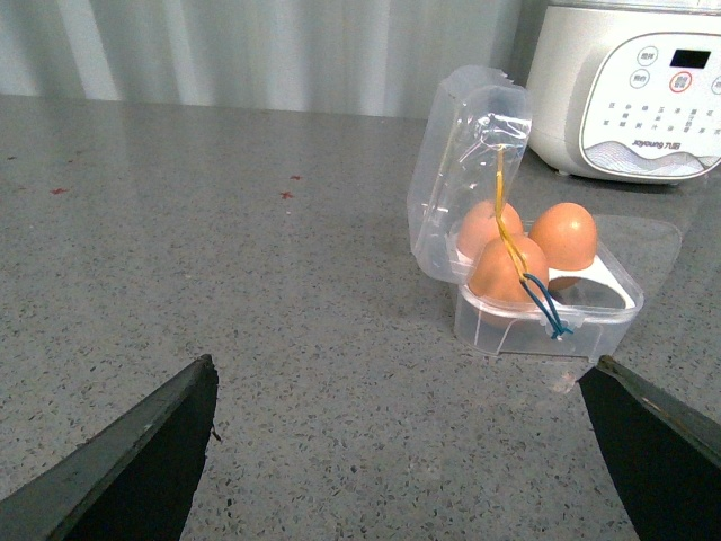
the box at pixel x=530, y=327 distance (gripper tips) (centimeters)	15.9
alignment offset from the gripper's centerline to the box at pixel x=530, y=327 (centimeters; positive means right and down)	(8.2, 7.3)
